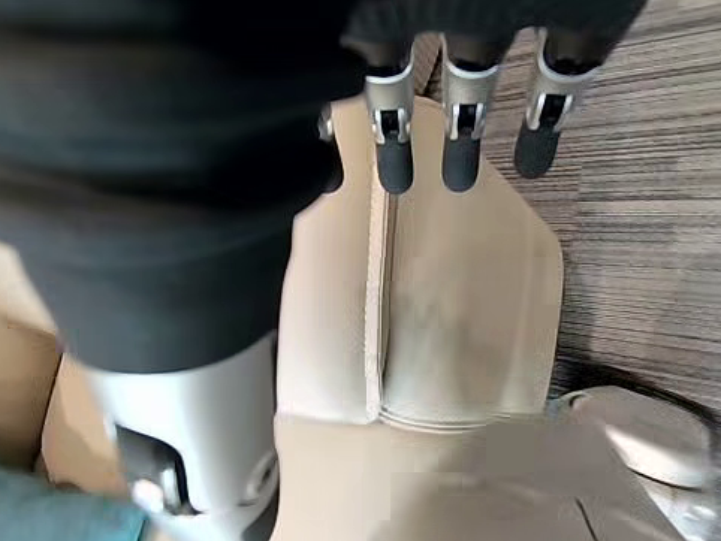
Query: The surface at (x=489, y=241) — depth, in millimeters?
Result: 372 mm
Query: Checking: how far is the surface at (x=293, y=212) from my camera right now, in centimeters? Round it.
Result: 6 cm
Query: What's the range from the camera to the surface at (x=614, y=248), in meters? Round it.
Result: 0.61 m
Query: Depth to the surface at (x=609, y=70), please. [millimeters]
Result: 663 mm
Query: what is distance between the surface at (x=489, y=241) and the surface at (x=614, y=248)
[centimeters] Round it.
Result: 33 cm
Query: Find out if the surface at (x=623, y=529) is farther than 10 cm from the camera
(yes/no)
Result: yes
